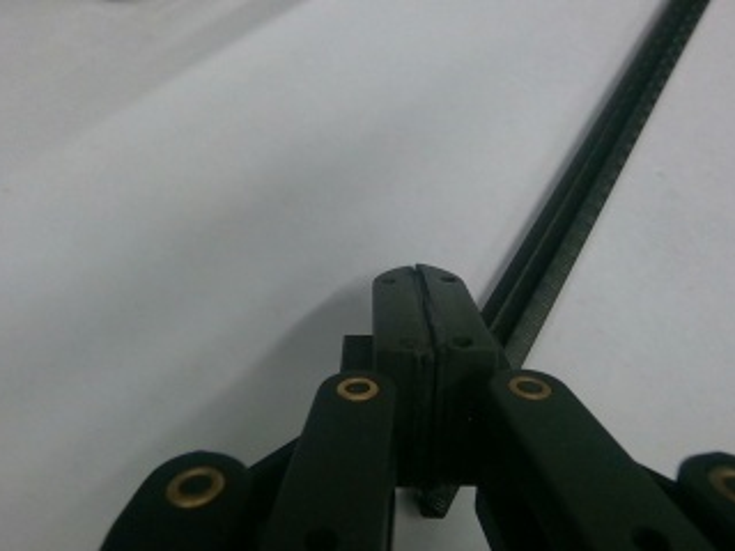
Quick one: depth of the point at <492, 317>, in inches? 4.1 in
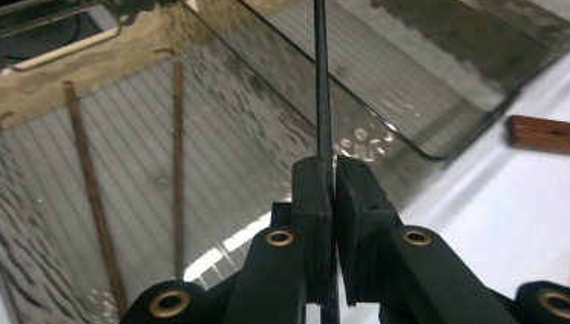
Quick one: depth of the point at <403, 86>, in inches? 12.1 in
